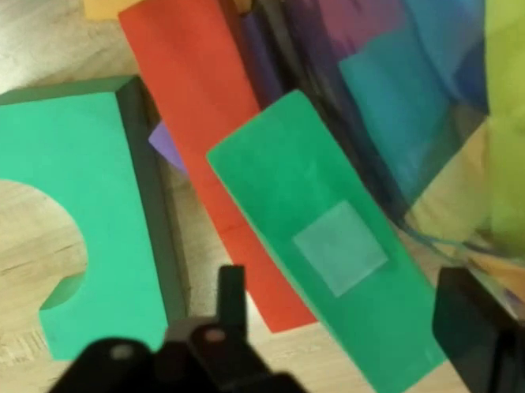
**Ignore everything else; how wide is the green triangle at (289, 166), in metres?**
0.036 meters

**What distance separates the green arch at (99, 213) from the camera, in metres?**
0.294 meters

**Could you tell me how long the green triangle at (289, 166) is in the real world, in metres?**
0.101 meters

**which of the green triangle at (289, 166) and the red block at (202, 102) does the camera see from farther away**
the red block

